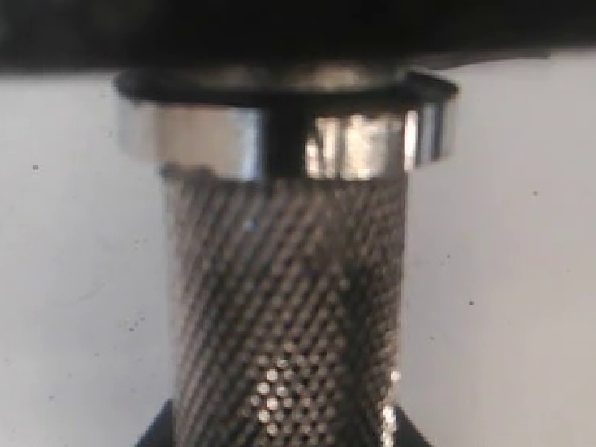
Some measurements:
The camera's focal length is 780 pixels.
- In three-dimensional space, how far apart are pixel 277,419 and the dumbbell bar near 283,330? Reply in plain English.
- Approximately 0.4 inches.
- From the camera, how far is the dumbbell bar near 283,330? Reply in plain English.
- It's 3.2 inches away.
- Please report the distance between the lens and pixel 387,338. Reply in plain English.
- 3.5 inches.
- Find the depth of pixel 243,404. Reply in plain English.
- I'd estimate 3.2 inches.
